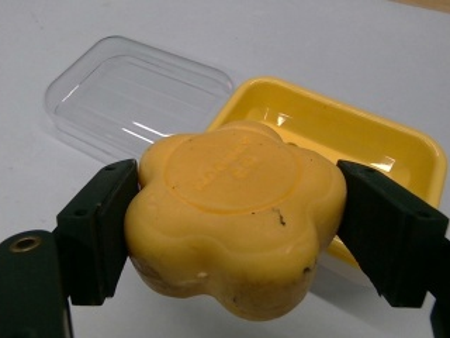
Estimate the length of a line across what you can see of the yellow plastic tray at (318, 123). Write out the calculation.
True size ≈ 12.7 cm
Edges: (229, 100), (445, 173)
Size in pixels = sqrt((445 - 229)^2 + (173 - 100)^2) = 228 px
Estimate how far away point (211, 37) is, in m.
0.283
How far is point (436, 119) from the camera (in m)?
0.227
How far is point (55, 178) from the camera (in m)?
0.211
